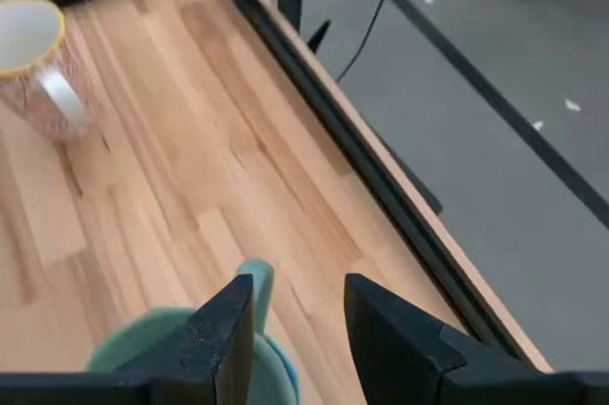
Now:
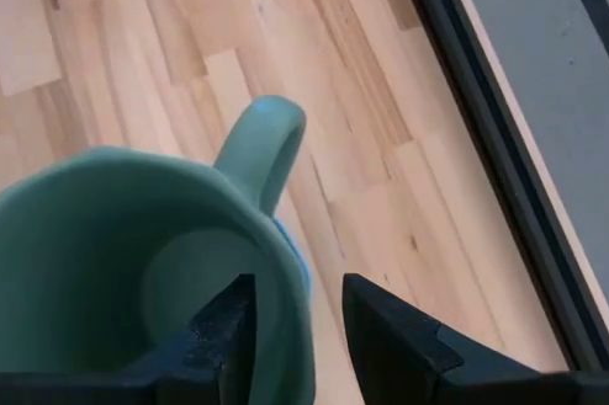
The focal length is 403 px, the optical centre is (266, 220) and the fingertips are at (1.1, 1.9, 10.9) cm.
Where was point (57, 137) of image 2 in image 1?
[85, 294]
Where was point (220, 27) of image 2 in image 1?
[206, 195]
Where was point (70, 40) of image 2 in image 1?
[93, 218]
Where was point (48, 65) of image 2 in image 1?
[77, 240]
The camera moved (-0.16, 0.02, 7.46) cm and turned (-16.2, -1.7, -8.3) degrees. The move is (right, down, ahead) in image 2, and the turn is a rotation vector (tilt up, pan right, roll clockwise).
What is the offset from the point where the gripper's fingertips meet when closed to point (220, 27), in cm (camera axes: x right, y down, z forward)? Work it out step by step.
Match in image 1: (206, 195)
Lens distortion: small
Corrected for the turn = (206, 195) rotated by (16.2, 1.7, 8.3) degrees = (228, 68)
Parallax in y = 68 − 27 = 41 px
Pixels from centre = 68 − 220 = -152 px
Depth = (focal length × move down − pixels from centre × move ahead) ÷ parallax = (403 × 0.02 − (-152) × 7.46) ÷ 41 = (8.06 − (-1133.92)) ÷ 41 = 1141.98 ÷ 41 = 27.9 cm
Right of the camera = (x − centre x) × depth ÷ focal length = (220 − 266) × 27.9 ÷ 403 = -3.2 cm
Down from the camera = (y − centre y) × depth ÷ focal length = (27 − 220) × 27.9 ÷ 403 = -13.4 cm
Offset = (right, down, depth) − fingertips = (-3.2, -13.4, 27.9) − (1.1, 1.9, 10.9) = (-4.3, -15.3, 17.0) cm
Between the fingers? no
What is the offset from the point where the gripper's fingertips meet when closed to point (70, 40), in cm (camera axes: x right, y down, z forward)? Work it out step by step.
Match in image 1: (93, 218)
Lens distortion: small
Corrected for the turn = (93, 218) rotated by (16.2, 1.7, 8.3) degrees = (109, 76)
Parallax in x = 109 − 70 = 39 px
Pixels from centre = 109 − 266 = -157 px
Depth = (focal length × move right − pixels from centre × move ahead) ÷ parallax = (403 × (-0.16) − (-157) × 7.46) ÷ 39 = (-64.48 − (-1171.22)) ÷ 39 = 1106.74 ÷ 39 = 28.4 cm
Right of the camera ≈ -14.0 cm
Down from the camera ≈ -12.9 cm
Offset = (right, down, depth) − fingertips = (-14.0, -12.9, 28.4) − (1.1, 1.9, 10.9) = (-15.1, -14.8, 17.5) cm
Between the fingers? no
